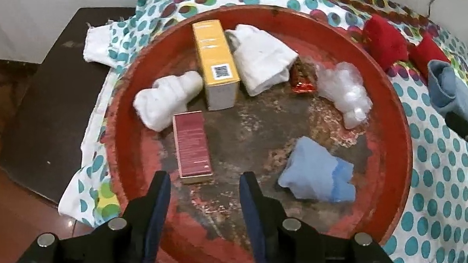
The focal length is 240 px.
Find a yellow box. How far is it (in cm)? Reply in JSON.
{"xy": [218, 66], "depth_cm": 22.7}
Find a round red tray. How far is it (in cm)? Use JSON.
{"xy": [204, 245], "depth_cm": 19.8}
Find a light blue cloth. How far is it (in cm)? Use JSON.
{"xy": [312, 174], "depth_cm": 18.7}
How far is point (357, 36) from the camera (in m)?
0.316
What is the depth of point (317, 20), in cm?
27.6
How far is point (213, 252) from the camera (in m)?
0.195
